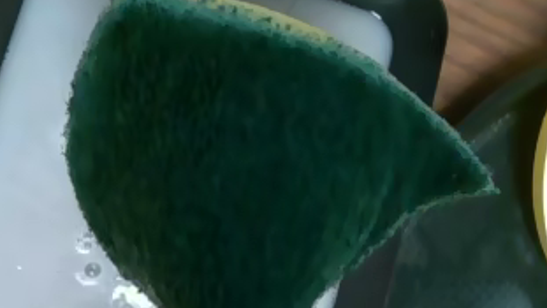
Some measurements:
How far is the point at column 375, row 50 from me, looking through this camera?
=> Maybe 280 mm.
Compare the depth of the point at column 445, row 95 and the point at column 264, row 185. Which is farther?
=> The point at column 445, row 95 is farther.
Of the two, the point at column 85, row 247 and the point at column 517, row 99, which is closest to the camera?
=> That would be the point at column 85, row 247.
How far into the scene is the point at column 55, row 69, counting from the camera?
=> 244 mm, roughly.
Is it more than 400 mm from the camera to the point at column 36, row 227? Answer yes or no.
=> no
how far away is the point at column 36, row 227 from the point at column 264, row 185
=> Roughly 196 mm in a straight line.
